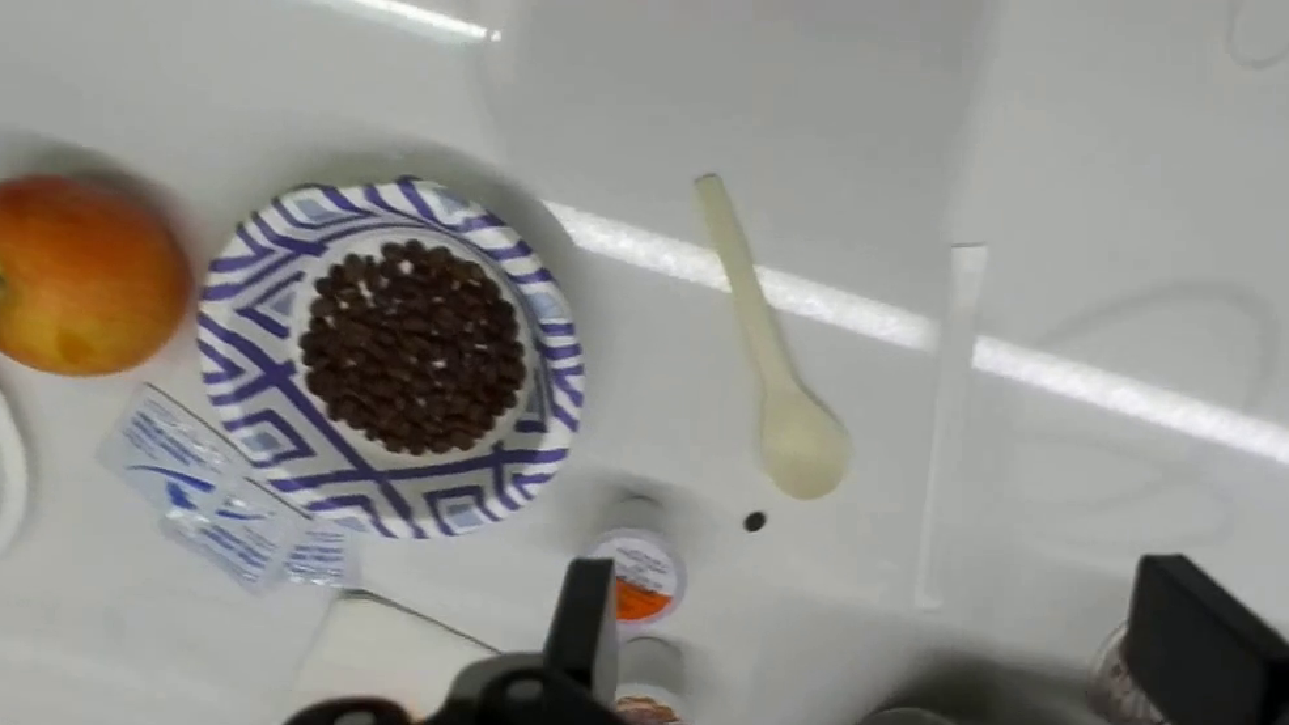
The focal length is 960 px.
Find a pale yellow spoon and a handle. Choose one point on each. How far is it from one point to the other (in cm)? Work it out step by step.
Pale yellow spoon: at (802, 436), depth ≈ 43.1 cm
Handle: at (757, 318), depth ≈ 40.7 cm
Gap in the image plane ≈ 5.4 cm
Depth gap = 43.1 − 40.7 = 2.4 cm
Total distance = √(gap in the image plane² + depth gap²) = √(5.4² + 2.4²) = 5.9 cm
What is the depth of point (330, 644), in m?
0.48
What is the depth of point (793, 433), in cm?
43.0
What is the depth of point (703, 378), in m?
0.42
